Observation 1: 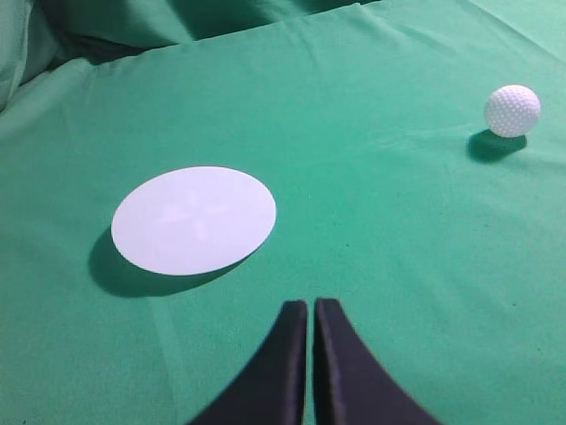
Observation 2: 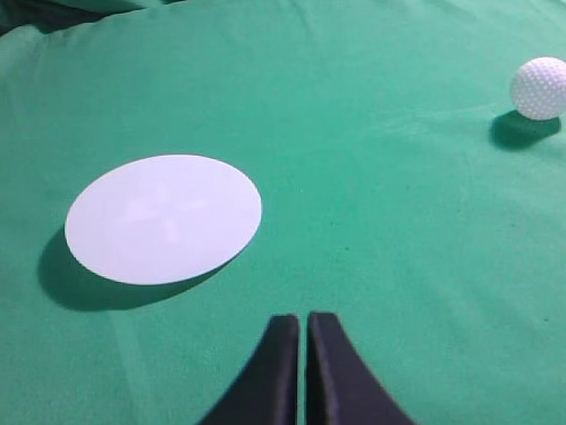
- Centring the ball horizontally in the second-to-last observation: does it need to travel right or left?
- left
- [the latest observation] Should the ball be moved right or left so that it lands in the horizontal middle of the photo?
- left
